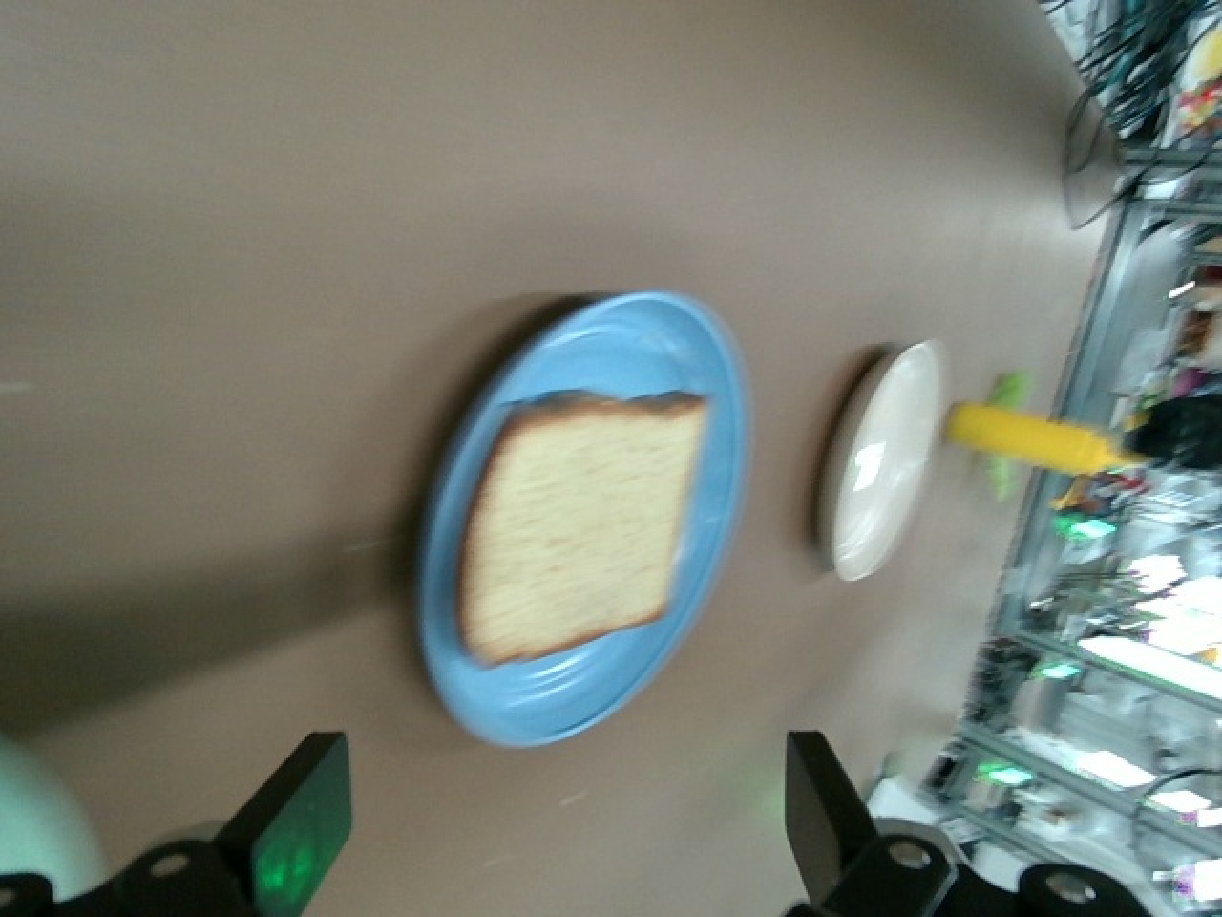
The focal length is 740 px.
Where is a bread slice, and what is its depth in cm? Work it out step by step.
Location: (579, 507)
Edge pixels: (548, 654), (602, 398)
Span in pixels = √((602 - 548)² + (654 - 398)²) = 262 px
True span ≈ 10.9 cm
Distance = focal length × true span / span in pixels = 740 × 10.9 / 262 = 30.8 cm
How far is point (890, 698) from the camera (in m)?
0.999
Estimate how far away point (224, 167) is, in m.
0.186
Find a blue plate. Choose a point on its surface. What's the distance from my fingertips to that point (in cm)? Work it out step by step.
Where the fingertips would meet: pixel (571, 746), depth ≈ 16.4 cm
Blue plate: pixel (634, 344), depth ≈ 32.0 cm
Ahead = object depth - fingertip depth = 32.0 - 16.4 = 15.6 cm
Right of the fingertips ≈ 1.8 cm
Down from the fingertips ≈ -11.5 cm
Distance = √(ahead² + right² + down²) = √(15.6² + 1.8² + (-11.5)²) = 19.5 cm
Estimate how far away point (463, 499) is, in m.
0.254
